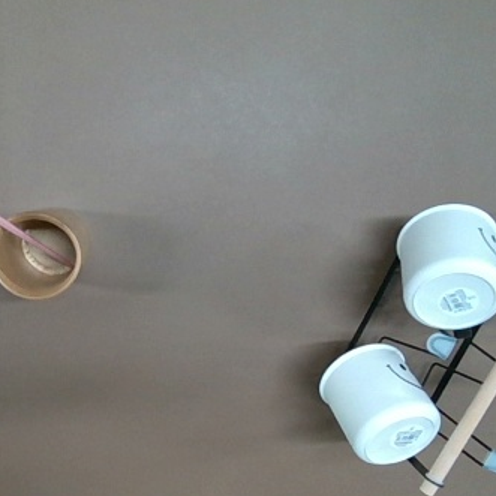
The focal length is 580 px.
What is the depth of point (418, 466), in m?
0.570
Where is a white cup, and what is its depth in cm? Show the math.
Pixel: (447, 249)
Edge pixels: (441, 205), (461, 328)
Apparent size = √((461 − 441)² + (328 − 205)²) = 125 px
Actual size ≈ 12.0 cm
Depth = focal length × actual size / apparent size = 580 × 12.0 / 125 = 55.7 cm
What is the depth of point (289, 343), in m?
0.679
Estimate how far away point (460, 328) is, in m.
0.547
